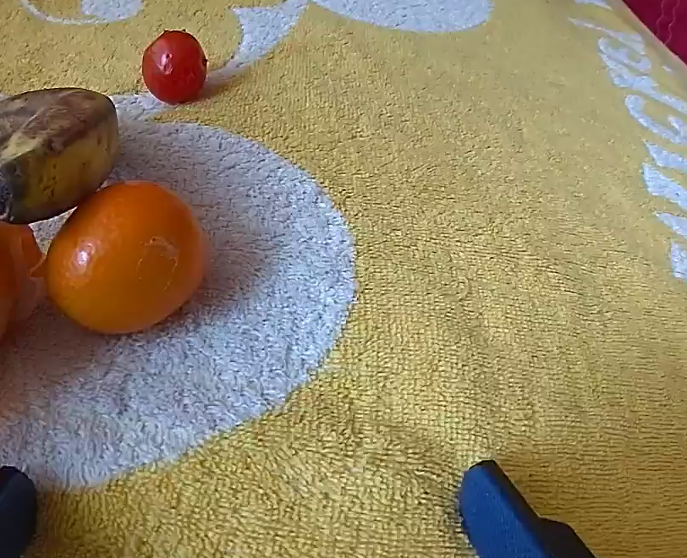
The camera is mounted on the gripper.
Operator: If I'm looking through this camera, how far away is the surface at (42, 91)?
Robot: 155 mm
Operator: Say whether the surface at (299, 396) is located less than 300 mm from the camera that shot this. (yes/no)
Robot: yes
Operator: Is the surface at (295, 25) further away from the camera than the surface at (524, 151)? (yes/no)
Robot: yes
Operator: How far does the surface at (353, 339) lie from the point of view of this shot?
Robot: 137 mm
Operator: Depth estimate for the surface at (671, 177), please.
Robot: 218 mm
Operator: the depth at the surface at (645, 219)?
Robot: 192 mm
